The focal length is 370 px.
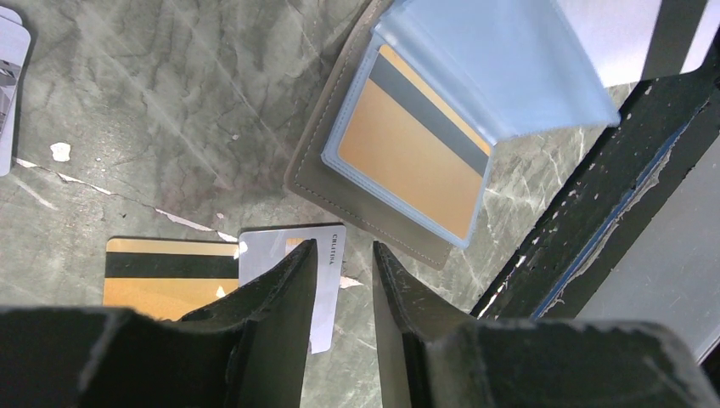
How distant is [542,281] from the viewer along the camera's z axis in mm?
292

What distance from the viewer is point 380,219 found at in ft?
0.502

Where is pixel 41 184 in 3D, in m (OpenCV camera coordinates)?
(-0.116, -0.008, 0.132)

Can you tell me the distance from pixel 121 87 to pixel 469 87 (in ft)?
0.482

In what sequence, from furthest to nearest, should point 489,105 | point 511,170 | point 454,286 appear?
1. point 454,286
2. point 511,170
3. point 489,105

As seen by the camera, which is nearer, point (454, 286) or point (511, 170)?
point (511, 170)

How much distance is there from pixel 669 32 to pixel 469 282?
0.576ft

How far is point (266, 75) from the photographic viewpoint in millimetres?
148

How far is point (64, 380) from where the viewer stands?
0.030m

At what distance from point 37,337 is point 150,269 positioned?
144mm

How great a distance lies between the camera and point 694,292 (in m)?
0.434

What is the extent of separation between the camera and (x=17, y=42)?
0.367 ft

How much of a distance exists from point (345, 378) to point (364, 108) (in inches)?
7.28

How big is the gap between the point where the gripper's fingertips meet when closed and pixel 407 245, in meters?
0.034

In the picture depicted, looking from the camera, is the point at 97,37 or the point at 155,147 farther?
the point at 155,147

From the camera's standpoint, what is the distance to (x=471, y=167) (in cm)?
18.4

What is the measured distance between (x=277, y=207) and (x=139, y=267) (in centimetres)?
6.4

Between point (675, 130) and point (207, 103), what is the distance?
1.080ft

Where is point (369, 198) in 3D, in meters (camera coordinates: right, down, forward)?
(0.004, -0.003, 0.146)

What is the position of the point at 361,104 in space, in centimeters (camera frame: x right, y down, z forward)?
(0.1, -4.0, 14.2)

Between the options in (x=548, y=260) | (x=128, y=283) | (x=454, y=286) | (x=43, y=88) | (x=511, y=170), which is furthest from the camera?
(x=548, y=260)

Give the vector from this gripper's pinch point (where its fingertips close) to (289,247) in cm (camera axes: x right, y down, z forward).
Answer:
(-2.9, 0.3, 3.4)

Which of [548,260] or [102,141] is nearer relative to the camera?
[102,141]

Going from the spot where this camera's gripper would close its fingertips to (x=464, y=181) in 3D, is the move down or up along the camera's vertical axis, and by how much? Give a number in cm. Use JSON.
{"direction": "up", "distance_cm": 3.0}

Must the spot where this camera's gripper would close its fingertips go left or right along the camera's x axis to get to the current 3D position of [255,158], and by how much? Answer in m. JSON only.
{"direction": "left", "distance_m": 0.039}

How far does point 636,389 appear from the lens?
3.0cm

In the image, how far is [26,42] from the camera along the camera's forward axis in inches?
4.44
